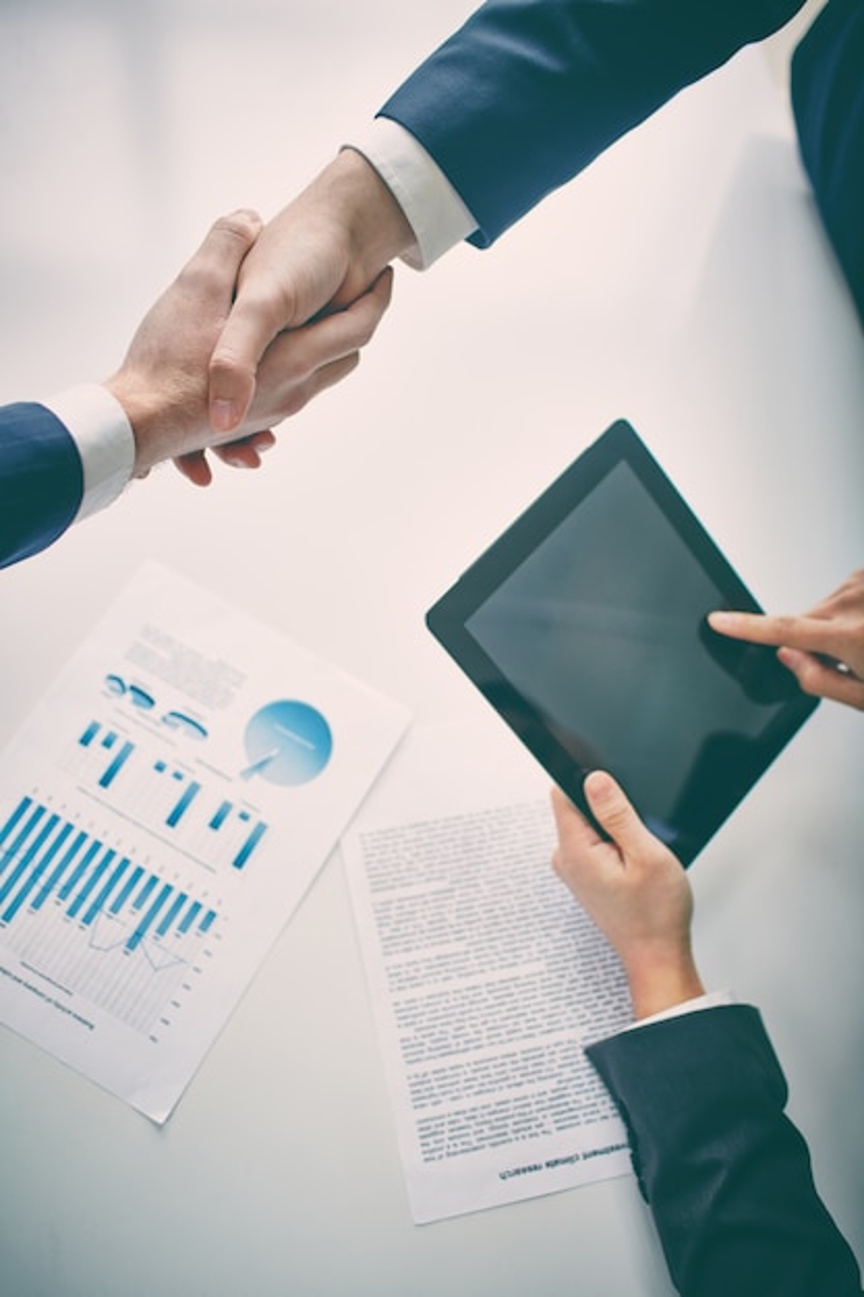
So how far away from us is the tablet seen at (x=622, y=645) in this picture, in centimeters? Answer: 66.0 cm.
Distance of the white shirt cuff seen at (x=415, y=189) from the lens, in centimeters? Answer: 64.3 cm.
How wide is the tablet seen at (x=622, y=645) from the gripper's point of view, in centimeters? Answer: 17.0 cm.
